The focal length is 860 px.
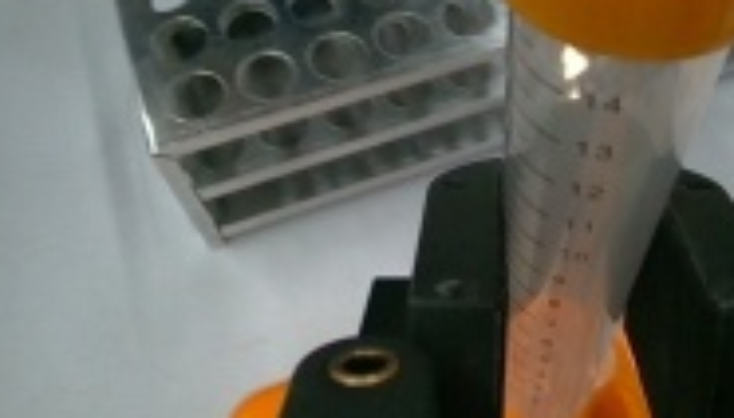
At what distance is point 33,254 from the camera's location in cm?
34.5

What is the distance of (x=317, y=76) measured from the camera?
0.917 ft

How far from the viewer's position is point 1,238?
0.349m

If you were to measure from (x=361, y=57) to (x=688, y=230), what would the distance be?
21.5 cm

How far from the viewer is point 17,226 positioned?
0.351 meters

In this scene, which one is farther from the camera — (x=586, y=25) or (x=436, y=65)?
(x=436, y=65)

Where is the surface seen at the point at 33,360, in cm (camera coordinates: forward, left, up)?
(32.5, 11.6, -5.3)

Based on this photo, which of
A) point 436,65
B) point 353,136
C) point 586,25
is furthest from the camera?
point 353,136

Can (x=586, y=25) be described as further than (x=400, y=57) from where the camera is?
No

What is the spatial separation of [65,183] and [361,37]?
5.69 inches

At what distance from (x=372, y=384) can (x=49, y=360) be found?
28.4 cm

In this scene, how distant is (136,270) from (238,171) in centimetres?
6.5

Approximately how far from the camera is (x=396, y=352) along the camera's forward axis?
0.229 ft

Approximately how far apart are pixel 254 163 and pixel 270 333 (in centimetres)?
6.3

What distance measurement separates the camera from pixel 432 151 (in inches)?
13.14

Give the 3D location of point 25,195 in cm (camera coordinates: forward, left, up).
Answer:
(35.7, 13.2, 0.6)

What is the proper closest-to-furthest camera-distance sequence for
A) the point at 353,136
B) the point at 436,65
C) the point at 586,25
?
1. the point at 586,25
2. the point at 436,65
3. the point at 353,136

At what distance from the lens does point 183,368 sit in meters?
0.318

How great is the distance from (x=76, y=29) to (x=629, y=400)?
0.285 metres

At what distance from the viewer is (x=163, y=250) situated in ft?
1.115

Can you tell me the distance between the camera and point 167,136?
0.275 m

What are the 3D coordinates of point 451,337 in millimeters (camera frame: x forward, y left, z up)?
(72, -7, -11)

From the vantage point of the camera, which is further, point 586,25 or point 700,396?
point 700,396
